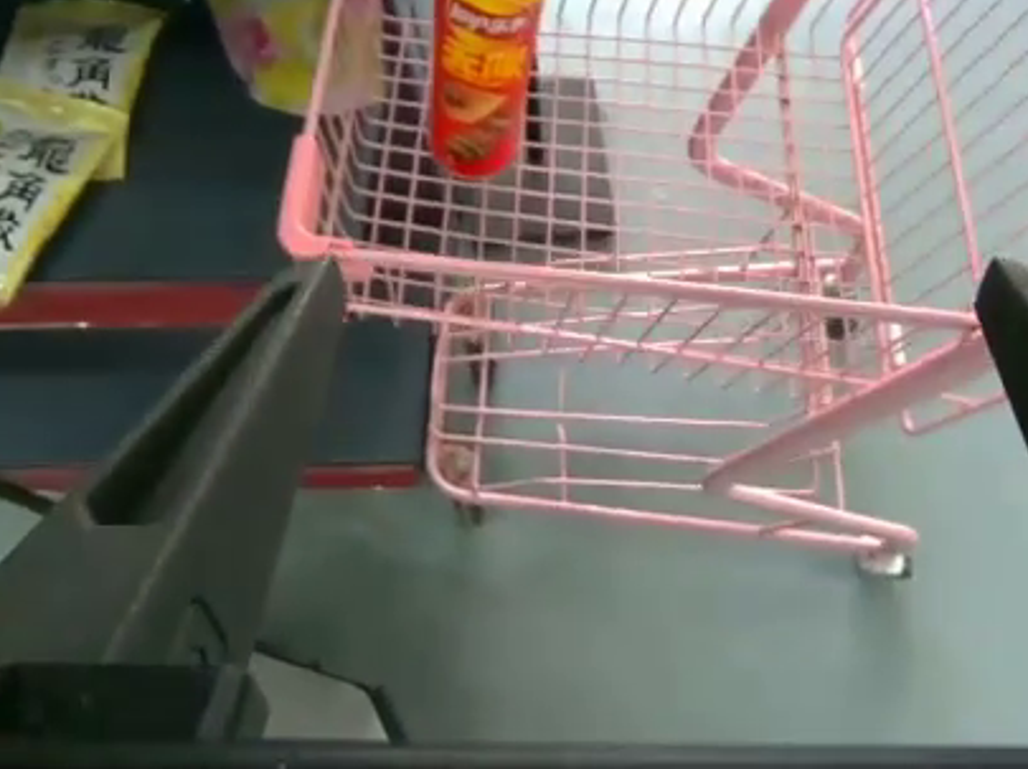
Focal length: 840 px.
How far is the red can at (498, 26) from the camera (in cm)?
49.1
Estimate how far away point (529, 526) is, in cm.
110.0
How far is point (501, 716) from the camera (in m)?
1.012
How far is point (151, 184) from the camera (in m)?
0.711
